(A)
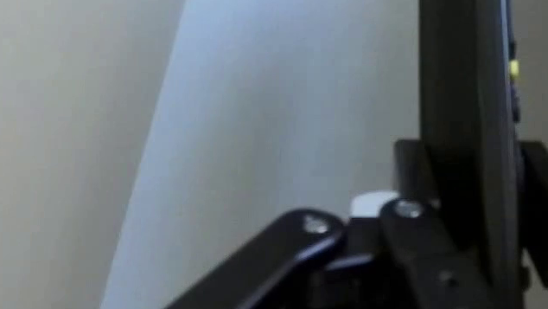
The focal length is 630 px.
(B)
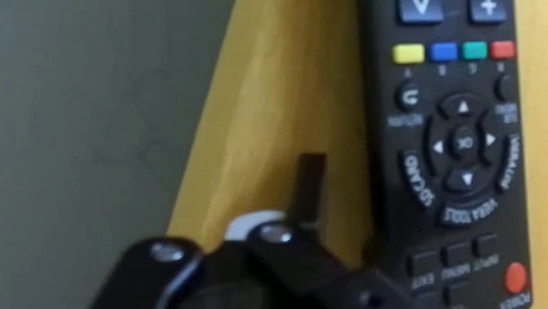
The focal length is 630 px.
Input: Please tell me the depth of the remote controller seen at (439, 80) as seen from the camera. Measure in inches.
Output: 5.9
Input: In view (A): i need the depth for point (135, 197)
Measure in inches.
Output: 12.4
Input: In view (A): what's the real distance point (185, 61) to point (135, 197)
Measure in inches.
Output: 2.8
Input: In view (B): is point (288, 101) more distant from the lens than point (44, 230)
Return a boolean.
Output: False
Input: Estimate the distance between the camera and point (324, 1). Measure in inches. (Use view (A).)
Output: 12.9
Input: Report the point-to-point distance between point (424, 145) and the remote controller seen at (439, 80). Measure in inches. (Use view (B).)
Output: 0.7
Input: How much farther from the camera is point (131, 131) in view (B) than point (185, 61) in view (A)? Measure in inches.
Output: 2.5
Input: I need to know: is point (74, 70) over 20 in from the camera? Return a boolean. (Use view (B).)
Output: False
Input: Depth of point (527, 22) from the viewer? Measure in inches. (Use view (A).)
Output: 12.6
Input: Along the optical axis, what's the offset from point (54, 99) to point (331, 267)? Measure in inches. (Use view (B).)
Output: -10.5
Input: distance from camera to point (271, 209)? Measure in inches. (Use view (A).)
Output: 12.3
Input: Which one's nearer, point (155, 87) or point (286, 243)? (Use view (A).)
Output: point (286, 243)
